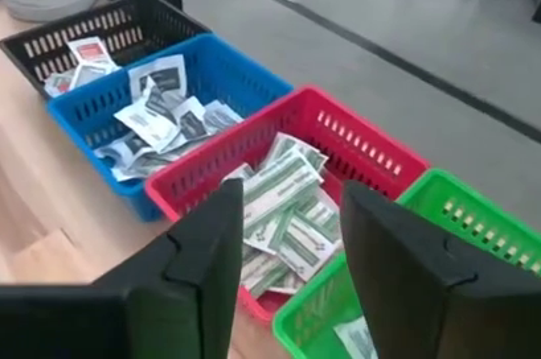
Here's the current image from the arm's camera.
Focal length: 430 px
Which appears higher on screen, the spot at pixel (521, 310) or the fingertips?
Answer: the fingertips
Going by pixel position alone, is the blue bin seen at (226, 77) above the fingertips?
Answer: yes
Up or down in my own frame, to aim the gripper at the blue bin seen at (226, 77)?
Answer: down
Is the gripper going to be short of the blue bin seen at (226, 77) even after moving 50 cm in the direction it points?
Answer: no
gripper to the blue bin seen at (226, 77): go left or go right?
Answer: left
